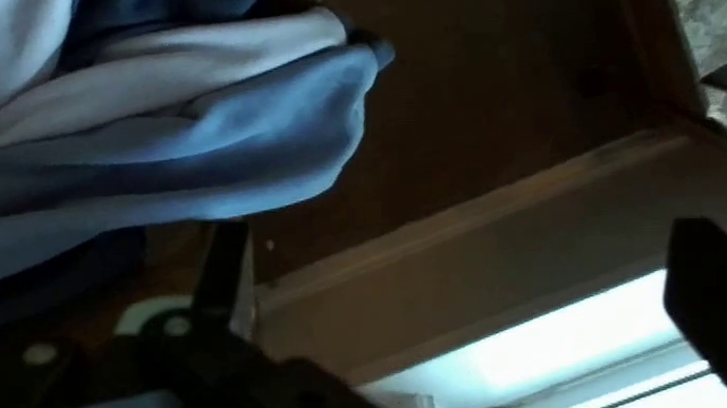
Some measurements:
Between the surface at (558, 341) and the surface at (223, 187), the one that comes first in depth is the surface at (223, 187).
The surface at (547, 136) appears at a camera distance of 1.35m.
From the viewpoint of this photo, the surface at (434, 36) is 1.29m away.
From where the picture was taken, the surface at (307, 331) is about 1.17m away.
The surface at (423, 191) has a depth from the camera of 1.38m.
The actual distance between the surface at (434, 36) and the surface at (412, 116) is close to 0.14m.
